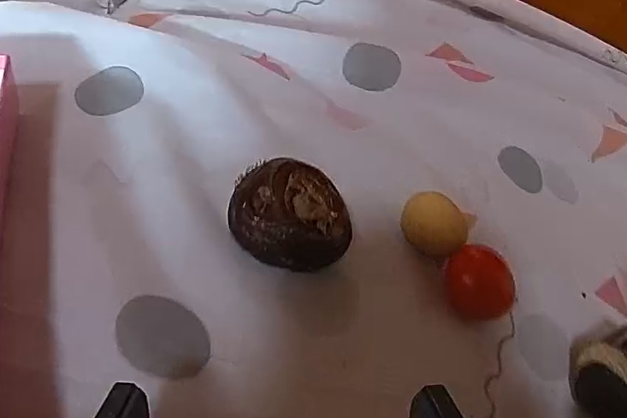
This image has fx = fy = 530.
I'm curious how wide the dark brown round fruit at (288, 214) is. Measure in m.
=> 0.045 metres
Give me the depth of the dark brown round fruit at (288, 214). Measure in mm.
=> 178 millimetres
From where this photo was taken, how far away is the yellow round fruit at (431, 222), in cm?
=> 20.1 centimetres
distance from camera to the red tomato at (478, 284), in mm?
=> 186 millimetres
